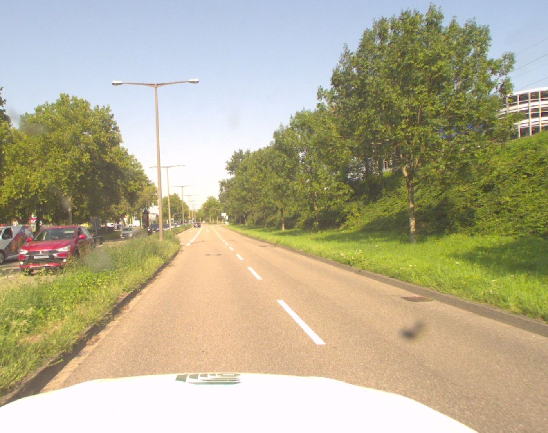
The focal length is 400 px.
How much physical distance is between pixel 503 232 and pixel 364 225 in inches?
538

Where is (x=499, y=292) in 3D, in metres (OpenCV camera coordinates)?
(3.59, 1.24, 7.29)

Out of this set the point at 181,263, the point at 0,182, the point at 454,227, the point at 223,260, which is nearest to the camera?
the point at 181,263

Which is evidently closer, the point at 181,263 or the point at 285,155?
the point at 181,263

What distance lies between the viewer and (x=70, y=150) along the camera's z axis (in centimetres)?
3502

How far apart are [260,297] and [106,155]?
116 feet

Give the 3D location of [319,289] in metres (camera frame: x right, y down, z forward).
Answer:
(0.93, 1.62, 9.23)

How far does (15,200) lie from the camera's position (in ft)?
125

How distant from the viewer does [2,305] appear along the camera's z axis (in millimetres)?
4436

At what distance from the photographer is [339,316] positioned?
267 inches

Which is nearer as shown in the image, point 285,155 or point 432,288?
point 432,288

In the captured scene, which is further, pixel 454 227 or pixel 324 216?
pixel 324 216

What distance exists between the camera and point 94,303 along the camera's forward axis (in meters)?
6.11

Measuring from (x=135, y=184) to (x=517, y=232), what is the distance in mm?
47323

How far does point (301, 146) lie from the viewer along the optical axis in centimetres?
3017

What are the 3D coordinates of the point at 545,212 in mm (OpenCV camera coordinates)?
(9263, -133, 15968)

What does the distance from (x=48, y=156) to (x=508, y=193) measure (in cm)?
3538

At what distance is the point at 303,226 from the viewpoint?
45751mm

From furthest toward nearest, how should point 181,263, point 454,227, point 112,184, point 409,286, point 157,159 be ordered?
point 112,184
point 157,159
point 454,227
point 181,263
point 409,286

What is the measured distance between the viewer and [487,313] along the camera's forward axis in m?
7.07

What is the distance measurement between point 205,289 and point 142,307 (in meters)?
2.28

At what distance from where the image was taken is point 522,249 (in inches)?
502

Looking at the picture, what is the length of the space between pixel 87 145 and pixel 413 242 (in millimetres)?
30426
